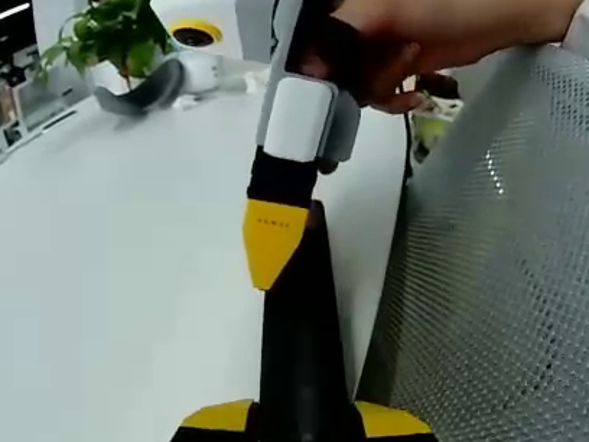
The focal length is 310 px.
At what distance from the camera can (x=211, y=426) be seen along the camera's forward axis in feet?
0.243

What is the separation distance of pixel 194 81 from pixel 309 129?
1.709ft

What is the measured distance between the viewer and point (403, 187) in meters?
0.248

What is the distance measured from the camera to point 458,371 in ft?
0.388

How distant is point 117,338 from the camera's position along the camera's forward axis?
0.146 metres

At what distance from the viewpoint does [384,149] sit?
0.302 meters

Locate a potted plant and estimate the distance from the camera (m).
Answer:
(127, 23), 0.422 m

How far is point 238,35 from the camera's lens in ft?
0.424

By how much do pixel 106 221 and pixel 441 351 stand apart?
0.275 m

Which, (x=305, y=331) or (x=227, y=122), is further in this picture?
(x=227, y=122)

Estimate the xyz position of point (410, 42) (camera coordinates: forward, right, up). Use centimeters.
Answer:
(12.5, 5.6, 9.0)

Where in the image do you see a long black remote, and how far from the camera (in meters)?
(300, 341), 0.126 meters

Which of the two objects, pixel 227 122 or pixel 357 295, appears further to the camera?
pixel 227 122

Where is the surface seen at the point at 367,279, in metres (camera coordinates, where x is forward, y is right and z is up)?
(0.171, 0.042, -0.034)

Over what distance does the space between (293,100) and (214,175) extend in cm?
19.0

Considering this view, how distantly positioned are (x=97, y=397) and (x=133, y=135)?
39.8cm

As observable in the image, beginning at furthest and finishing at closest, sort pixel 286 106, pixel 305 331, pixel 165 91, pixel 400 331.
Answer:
1. pixel 165 91
2. pixel 400 331
3. pixel 305 331
4. pixel 286 106

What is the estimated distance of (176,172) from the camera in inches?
11.47

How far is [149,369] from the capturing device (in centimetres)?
13.2
